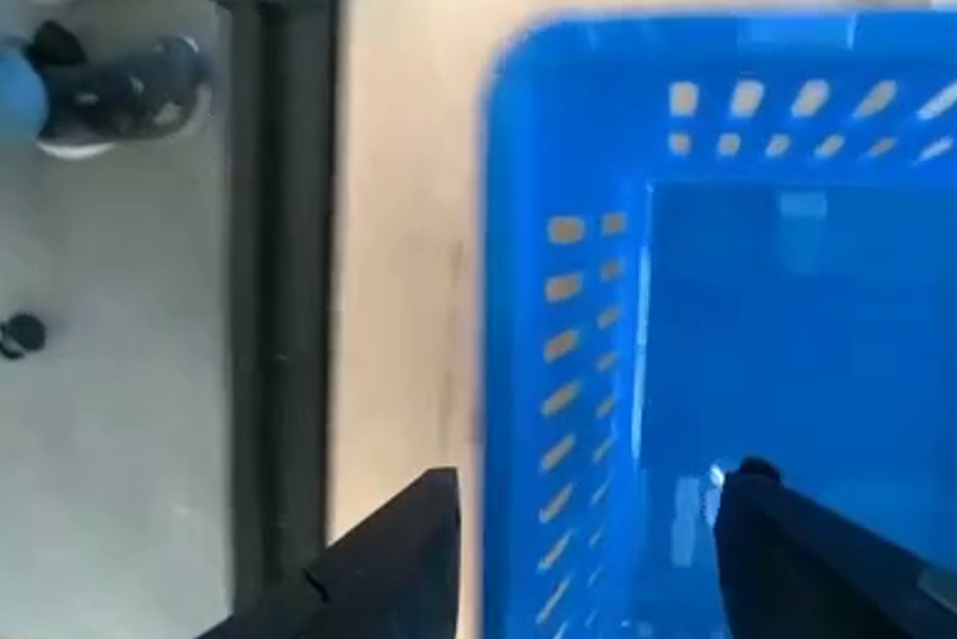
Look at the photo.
**Could you tell me how far to the left or right the blue basket at x=889, y=238 is from the fingers?
(A) 5.0 centimeters right
(B) 5.0 centimeters left**
A

**Wrist camera view: which way, up or down, to aim the gripper at the blue basket at x=889, y=238?
(A) up
(B) down**
A

**The blue basket at x=889, y=238 — how far ahead of the fingertips along the approach axis?
(A) 7.1 centimeters
(B) 3.2 centimeters
(C) 10.5 centimeters
(D) 4.8 centimeters**
B

